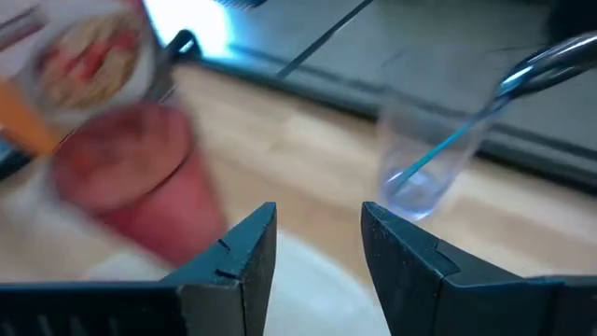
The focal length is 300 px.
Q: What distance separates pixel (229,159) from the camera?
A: I'd estimate 0.386 m.
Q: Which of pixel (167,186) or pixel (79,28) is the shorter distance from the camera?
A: Going with pixel (167,186).
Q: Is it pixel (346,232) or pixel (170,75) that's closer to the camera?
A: Going with pixel (346,232).
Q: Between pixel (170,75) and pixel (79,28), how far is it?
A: The distance is about 0.147 m.
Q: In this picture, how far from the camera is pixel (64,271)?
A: It's about 0.310 m away.
